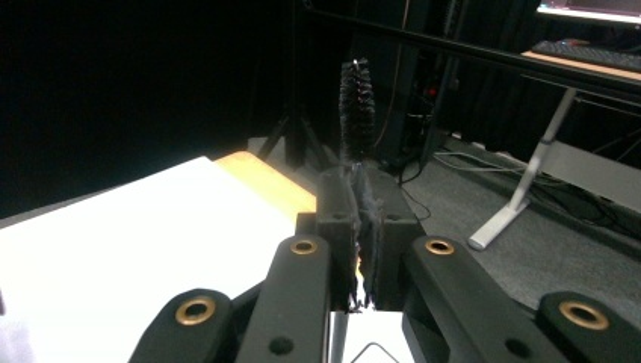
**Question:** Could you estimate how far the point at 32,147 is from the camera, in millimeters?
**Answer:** Somewhere near 858 millimeters.

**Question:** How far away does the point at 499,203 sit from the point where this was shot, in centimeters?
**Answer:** 164.5 centimeters from the camera.

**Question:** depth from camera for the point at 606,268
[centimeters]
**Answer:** About 133.2 centimeters.

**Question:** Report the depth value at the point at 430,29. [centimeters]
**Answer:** Its depth is about 132.5 centimeters.

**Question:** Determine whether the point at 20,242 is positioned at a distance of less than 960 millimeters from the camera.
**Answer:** Yes

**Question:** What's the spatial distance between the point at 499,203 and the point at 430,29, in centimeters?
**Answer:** It's about 91.6 centimeters.

